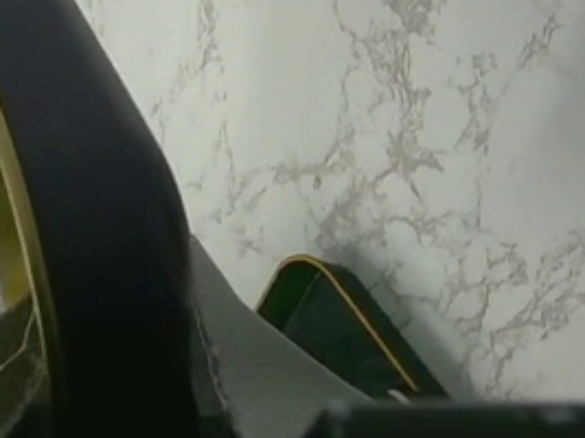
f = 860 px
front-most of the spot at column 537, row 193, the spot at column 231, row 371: the spot at column 231, row 371
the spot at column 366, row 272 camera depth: 45 centimetres
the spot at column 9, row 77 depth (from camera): 9 centimetres
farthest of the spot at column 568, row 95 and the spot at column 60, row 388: the spot at column 568, row 95
